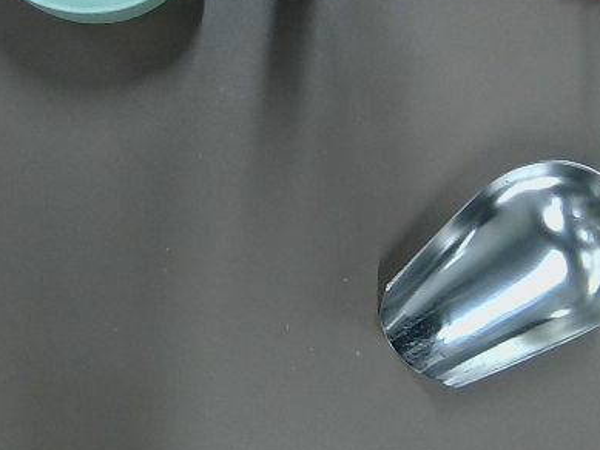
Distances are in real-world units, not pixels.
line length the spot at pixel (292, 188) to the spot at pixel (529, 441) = 202 mm
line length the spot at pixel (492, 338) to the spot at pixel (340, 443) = 105 mm
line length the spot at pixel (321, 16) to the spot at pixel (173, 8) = 91 mm
